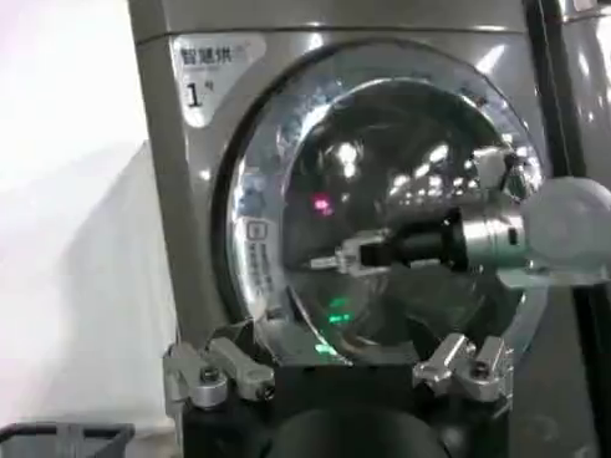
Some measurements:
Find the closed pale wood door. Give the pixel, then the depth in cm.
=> No closed pale wood door in view, so I can't say.
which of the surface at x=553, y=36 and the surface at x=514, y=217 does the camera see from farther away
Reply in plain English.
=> I think the surface at x=553, y=36.
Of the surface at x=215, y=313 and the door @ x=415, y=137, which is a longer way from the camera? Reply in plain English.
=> Looks like the door @ x=415, y=137.
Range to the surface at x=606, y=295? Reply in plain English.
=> Approximately 72.7 centimeters.
